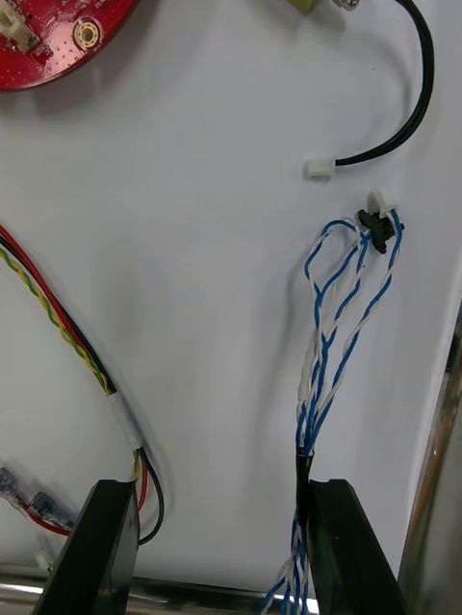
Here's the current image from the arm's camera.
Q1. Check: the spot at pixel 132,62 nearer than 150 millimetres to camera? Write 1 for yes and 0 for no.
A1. 1

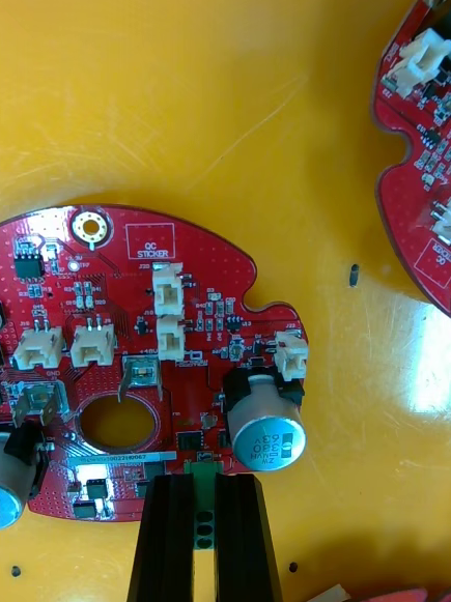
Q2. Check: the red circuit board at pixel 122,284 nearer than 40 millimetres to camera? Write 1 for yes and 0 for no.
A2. 0

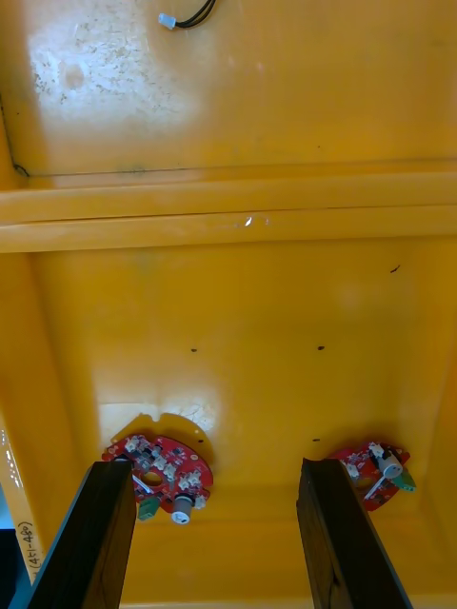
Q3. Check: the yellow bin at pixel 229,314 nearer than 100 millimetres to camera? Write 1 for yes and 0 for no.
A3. 0

